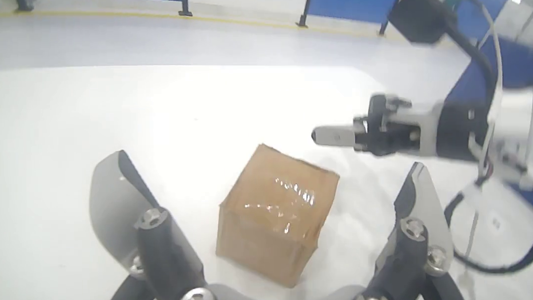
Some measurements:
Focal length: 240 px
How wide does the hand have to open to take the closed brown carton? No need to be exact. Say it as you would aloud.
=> three inches
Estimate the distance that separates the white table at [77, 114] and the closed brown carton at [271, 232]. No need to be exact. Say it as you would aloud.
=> thirteen inches
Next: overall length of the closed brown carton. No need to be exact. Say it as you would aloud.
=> four inches
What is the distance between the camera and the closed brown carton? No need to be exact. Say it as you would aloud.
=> seven inches
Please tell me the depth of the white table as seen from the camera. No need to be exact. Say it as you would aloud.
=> thirteen inches
